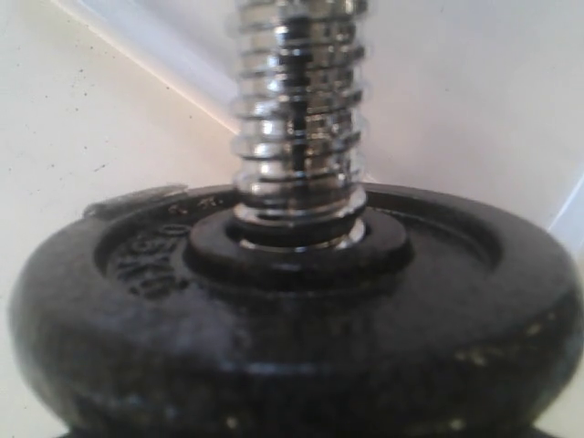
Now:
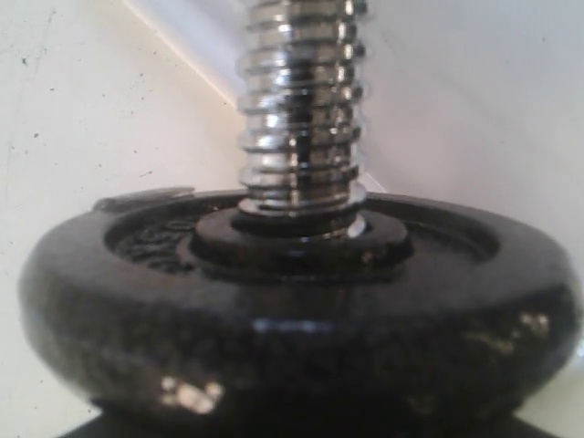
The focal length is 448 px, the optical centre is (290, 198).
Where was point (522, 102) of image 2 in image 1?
[461, 50]
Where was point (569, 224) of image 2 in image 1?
[521, 163]
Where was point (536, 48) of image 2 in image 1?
out of view
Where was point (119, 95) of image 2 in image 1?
[61, 94]
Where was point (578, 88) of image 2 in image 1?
[514, 30]
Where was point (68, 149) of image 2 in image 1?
[19, 153]
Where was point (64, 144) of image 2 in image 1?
[14, 149]
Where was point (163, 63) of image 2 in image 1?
[101, 56]
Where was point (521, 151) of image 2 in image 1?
[465, 99]
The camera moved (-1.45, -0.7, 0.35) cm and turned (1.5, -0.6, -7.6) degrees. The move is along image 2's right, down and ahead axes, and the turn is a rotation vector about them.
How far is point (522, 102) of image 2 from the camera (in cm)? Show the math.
Match in image 1: (461, 50)
Lens distortion: small
With the camera's turn undone = (461, 50) rotated by (-1.5, 0.6, 7.6) degrees = (482, 86)
Shift in x = 482 - 522 = -40 px
Pixels from centre = 482 - 290 = 192 px
Depth = (focal length * move right - pixels from centre * move ahead) / shift = (448 * (-1.45) - 192 * 0.35) / (-40) = (-649.6 - 67.2) / (-40) = -716.8 / (-40) = 17.9 cm
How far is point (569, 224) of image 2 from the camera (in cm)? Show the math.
Match in image 1: (521, 163)
Lens distortion: small
With the camera's turn undone = (521, 163) rotated by (-1.5, 0.6, 7.6) degrees = (529, 206)
Shift in x = 529 - 569 = -40 px
Pixels from centre = 529 - 290 = 239 px
Depth = (focal length * move right - pixels from centre * move ahead) / shift = (448 * (-1.45) - 239 * 0.35) / (-40) = (-649.6 - 83.65) / (-40) = -733.25 / (-40) = 18.3 cm
